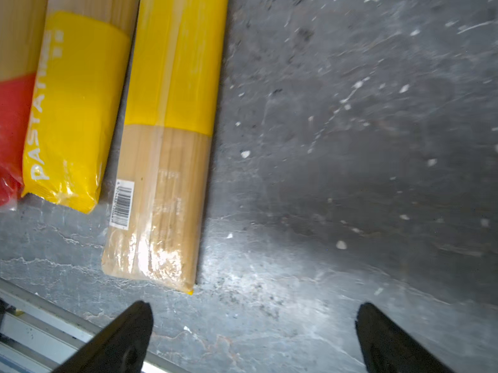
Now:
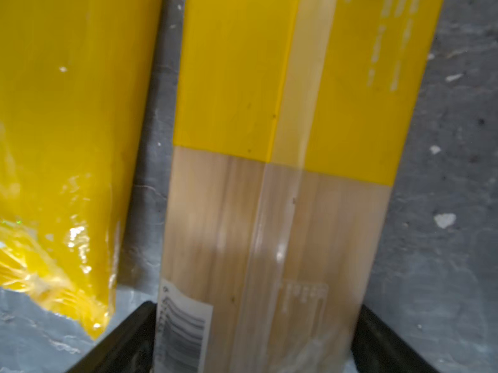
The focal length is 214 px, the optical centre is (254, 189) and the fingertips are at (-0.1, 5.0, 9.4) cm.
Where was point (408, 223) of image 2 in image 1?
[231, 157]
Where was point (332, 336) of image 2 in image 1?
[185, 196]
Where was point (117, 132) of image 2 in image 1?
[102, 121]
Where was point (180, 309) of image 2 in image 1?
[122, 187]
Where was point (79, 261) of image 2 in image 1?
[82, 174]
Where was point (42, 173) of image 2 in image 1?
[71, 137]
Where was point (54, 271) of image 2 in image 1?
[71, 184]
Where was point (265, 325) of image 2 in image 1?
[154, 188]
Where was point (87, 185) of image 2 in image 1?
[89, 142]
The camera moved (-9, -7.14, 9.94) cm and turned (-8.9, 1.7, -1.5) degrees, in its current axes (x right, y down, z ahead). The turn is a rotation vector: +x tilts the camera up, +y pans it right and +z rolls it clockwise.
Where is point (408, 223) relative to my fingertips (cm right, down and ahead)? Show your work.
In image 1: (231, 157)
Lens distortion: small
With the camera's turn undone = (231, 157) rotated by (8.9, -1.7, 1.5) degrees = (225, 121)
Shift in x = 225 - 408 = -183 px
Pixels from centre = 225 - 254 = -29 px
Depth = (focal length * move right - pixels from centre * move ahead) / shift = (214 * (-9) - (-29) * 9.94) / (-183) = (-1926 - (-288.26)) / (-183) = -1637.74 / (-183) = 8.9 cm
Right of the camera = (x - centre x) * depth / focal length = (408 - 254) * 8.9 / 214 = 6.4 cm
Down from the camera = (y - centre y) * depth / focal length = (223 - 189) * 8.9 / 214 = 1.4 cm
From the fingertips = (right, down, depth) - fingertips = (6.4, 1.4, 8.9) - (-0.1, 5.0, 9.4) = (6.5, -3.6, -0.5) cm
Between the fingers? no
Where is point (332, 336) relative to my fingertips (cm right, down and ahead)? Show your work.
In image 1: (185, 196)
Lens distortion: small
With the camera's turn undone = (185, 196) rotated by (8.9, -1.7, 1.5) degrees = (178, 161)
Shift in y = 161 - 336 = -175 px
Pixels from centre = 161 - 189 = -28 px
Depth = (focal length * move down - pixels from centre * move ahead) / shift = (214 * (-7.14) - (-28) * 9.94) / (-175) = (-1527.96 - (-278.32)) / (-175) = -1249.64 / (-175) = 7.1 cm
Right of the camera ≈ 2.6 cm
Down from the camera ≈ 4.6 cm
From the fingertips = (right, down, depth) - fingertips = (2.6, 4.6, 7.1) - (-0.1, 5.0, 9.4) = (2.7, -0.4, -2.3) cm
Between the fingers? maybe
